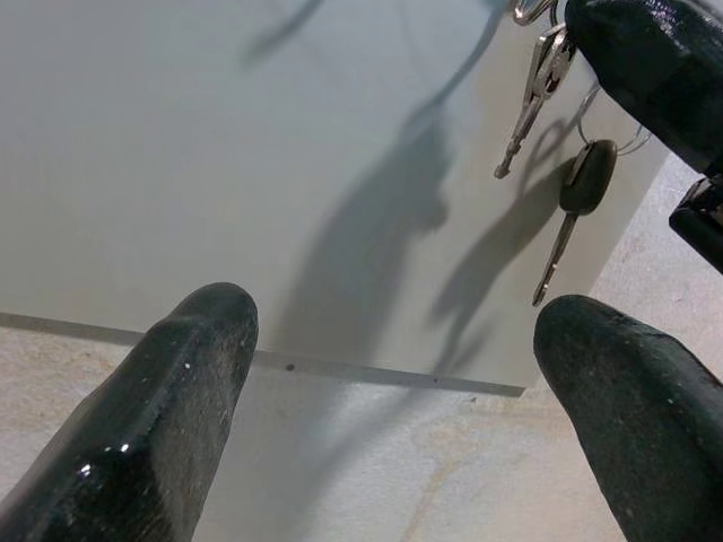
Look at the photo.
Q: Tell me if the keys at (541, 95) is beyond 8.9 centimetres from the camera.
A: yes
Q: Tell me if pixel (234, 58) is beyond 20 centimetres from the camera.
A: no
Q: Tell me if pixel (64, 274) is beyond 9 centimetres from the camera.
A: yes
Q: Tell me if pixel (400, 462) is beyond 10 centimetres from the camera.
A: yes
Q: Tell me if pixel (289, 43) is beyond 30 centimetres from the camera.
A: no
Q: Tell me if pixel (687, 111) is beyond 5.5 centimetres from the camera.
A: yes
